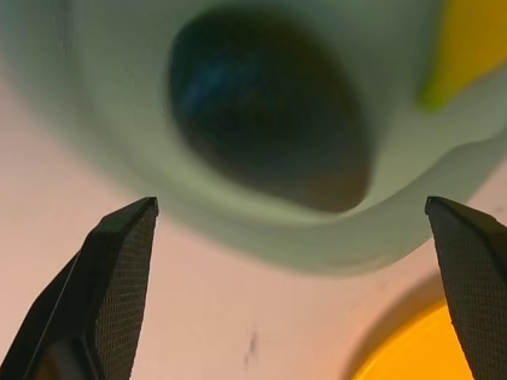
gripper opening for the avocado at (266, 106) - 3.7 inches
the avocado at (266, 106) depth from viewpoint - 8.2 inches
